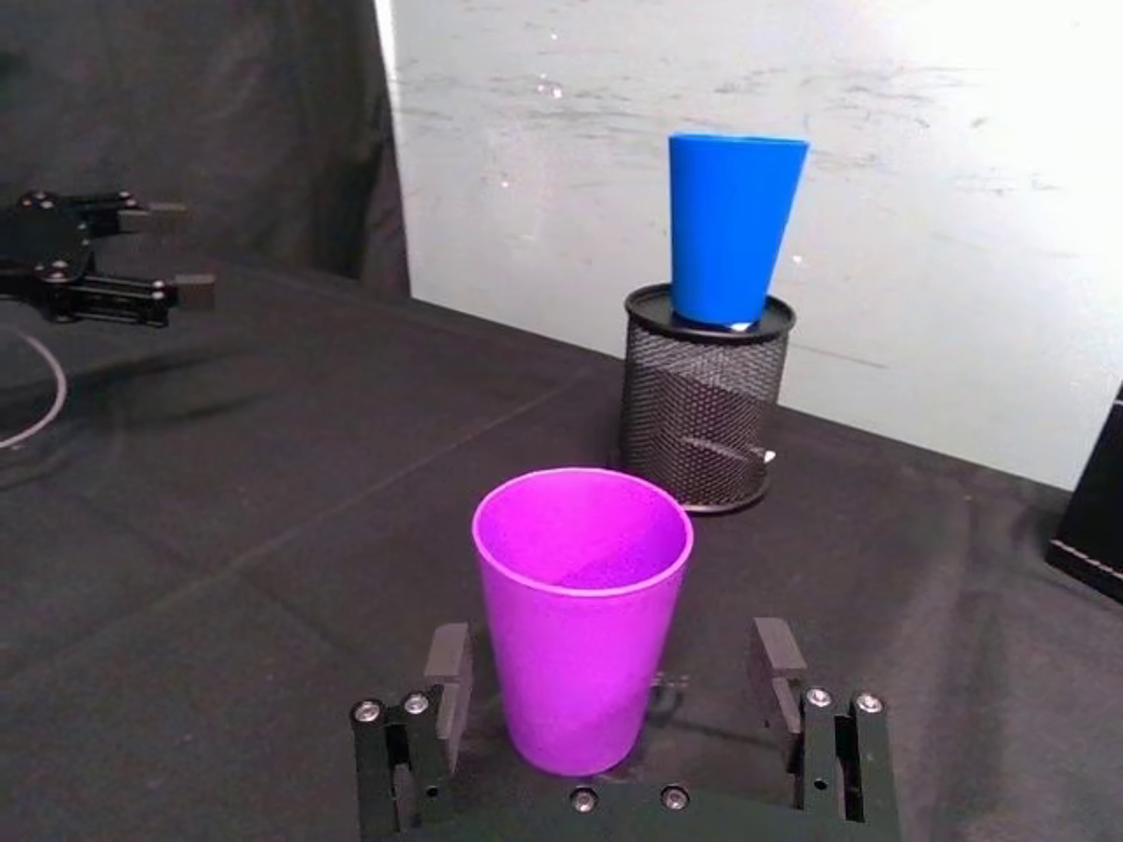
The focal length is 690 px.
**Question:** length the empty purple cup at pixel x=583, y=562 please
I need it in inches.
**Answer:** Approx. 3.7 in

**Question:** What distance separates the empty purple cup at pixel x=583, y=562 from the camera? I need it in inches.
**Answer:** Approx. 9.4 in

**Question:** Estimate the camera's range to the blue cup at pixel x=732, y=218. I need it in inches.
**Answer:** Approx. 11.9 in

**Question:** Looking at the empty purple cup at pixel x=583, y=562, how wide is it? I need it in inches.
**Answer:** Approx. 2.0 in

